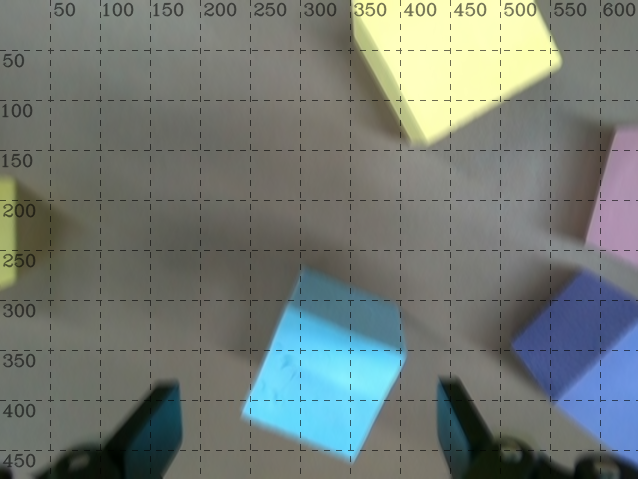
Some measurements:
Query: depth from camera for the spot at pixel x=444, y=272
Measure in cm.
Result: 24
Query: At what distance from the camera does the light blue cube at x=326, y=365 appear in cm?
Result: 20
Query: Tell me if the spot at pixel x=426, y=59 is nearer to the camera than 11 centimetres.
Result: Nope.
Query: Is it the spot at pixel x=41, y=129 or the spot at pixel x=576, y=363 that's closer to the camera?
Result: spot at pixel x=576, y=363
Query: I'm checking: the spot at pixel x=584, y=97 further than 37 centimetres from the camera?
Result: Nope.
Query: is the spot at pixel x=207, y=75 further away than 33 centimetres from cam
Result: Nope.
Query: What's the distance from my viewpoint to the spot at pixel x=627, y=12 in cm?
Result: 21
